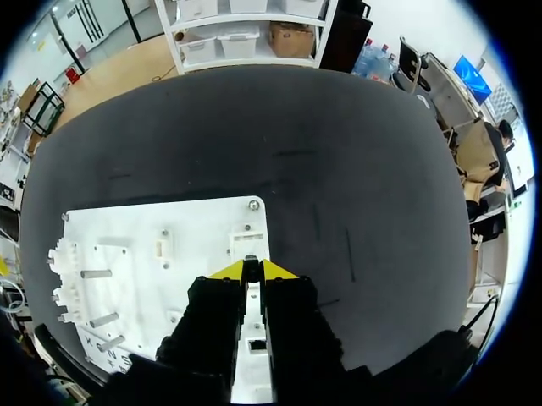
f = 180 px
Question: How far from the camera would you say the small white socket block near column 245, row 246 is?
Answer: ~0.131m

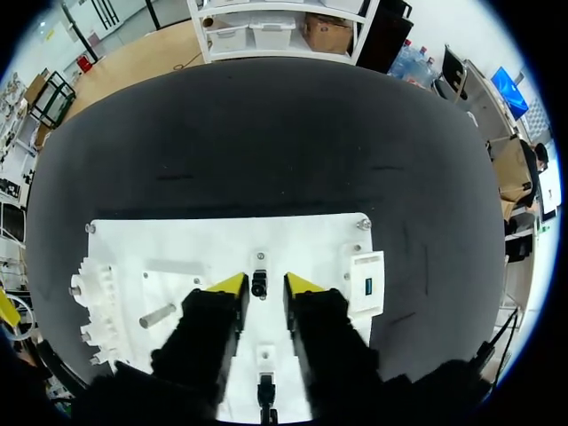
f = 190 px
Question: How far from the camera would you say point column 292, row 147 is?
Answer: ~0.165m

